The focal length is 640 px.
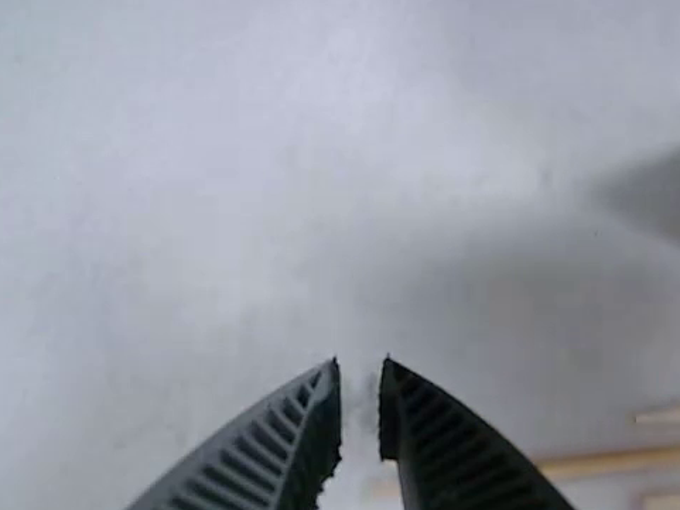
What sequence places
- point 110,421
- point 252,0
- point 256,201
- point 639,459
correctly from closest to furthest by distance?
1. point 639,459
2. point 110,421
3. point 256,201
4. point 252,0

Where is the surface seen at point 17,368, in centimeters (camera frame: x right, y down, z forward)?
(-10.9, 3.8, 22.3)

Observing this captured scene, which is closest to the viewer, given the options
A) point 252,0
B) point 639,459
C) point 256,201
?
point 639,459

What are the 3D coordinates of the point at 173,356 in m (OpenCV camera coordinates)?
(-0.055, 0.034, 0.215)

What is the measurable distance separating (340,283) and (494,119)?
86 mm

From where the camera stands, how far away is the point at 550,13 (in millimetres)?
256

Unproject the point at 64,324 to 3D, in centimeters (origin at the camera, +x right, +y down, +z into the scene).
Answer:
(-9.5, 2.4, 22.8)

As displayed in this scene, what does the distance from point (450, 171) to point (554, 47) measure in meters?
0.070

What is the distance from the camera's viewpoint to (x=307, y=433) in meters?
0.107

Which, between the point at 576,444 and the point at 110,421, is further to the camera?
the point at 110,421

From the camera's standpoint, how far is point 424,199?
226mm

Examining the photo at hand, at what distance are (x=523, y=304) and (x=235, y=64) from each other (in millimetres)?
157

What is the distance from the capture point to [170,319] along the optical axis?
221 millimetres

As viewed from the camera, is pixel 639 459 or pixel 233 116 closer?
pixel 639 459

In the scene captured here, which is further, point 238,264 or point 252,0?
point 252,0

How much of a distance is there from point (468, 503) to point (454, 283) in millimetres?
123

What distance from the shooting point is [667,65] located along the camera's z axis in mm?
234

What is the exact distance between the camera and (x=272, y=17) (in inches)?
11.10

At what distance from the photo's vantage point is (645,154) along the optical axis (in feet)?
0.718

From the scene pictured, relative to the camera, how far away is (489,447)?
10.3 cm

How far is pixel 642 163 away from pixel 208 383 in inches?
6.50

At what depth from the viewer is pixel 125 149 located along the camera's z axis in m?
0.261

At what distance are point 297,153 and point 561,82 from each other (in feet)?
0.342
